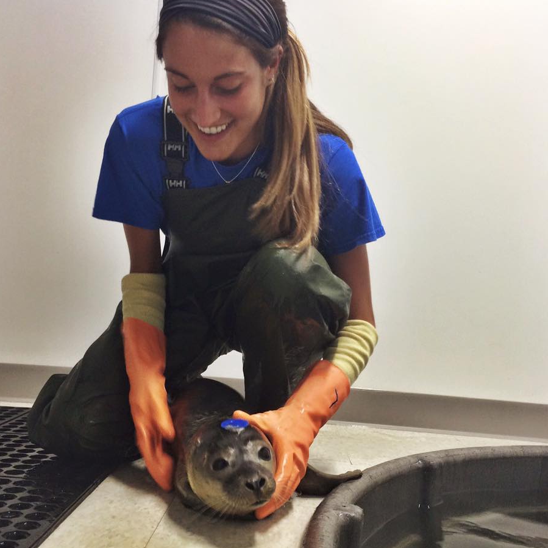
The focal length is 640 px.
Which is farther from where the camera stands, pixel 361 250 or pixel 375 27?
pixel 375 27

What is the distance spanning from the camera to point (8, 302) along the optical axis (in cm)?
202

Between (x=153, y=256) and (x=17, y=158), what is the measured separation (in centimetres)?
79

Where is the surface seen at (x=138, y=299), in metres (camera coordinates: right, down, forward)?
(-0.29, 0.05, 1.38)

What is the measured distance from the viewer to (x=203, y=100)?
3.84 feet

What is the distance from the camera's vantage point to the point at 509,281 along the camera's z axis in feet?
6.59

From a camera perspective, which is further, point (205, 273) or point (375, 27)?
point (375, 27)

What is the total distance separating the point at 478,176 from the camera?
6.47 feet

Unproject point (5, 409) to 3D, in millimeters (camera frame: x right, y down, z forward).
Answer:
(-739, 374, 1770)

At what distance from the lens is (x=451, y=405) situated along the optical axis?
202 cm

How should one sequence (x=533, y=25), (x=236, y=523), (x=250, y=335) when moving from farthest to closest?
(x=533, y=25) > (x=250, y=335) > (x=236, y=523)

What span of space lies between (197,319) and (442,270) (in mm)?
898

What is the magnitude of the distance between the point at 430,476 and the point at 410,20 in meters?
1.29

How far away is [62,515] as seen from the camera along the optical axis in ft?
3.47

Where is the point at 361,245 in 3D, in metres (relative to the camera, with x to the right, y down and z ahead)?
(0.19, -0.06, 1.38)

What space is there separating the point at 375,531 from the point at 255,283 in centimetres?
52

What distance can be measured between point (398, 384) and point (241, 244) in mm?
911

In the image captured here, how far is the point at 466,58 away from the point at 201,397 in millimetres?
1297

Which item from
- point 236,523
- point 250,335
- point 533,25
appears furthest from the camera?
point 533,25

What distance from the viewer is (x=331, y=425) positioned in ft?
6.17

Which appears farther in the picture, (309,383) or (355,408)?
(355,408)

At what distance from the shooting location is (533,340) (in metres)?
2.02

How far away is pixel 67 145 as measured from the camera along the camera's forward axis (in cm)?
193
